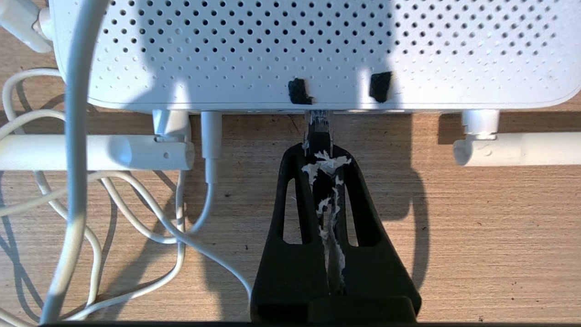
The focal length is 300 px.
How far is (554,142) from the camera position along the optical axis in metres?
0.130

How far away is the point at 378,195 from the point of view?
0.490 feet

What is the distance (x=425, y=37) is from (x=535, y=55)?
43mm

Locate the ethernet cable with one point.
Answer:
[317,130]

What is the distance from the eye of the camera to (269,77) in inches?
4.11

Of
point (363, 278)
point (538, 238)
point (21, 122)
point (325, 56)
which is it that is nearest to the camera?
point (363, 278)

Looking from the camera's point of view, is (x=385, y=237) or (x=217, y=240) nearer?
(x=385, y=237)

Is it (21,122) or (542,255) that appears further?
(542,255)

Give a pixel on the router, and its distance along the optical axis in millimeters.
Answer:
[319,49], 104 millimeters

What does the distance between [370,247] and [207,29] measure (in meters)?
0.087

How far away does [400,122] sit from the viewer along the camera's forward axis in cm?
14.7

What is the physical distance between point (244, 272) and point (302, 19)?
0.117 metres

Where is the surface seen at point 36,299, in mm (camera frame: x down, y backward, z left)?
(66, -143, 124)

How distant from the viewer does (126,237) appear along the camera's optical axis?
0.143 meters

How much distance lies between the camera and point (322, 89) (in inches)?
4.17

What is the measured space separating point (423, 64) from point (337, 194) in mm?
57

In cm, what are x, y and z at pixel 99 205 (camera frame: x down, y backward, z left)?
(2.0, -14.0, 9.1)

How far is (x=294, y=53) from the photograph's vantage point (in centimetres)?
10.3

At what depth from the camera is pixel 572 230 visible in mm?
159
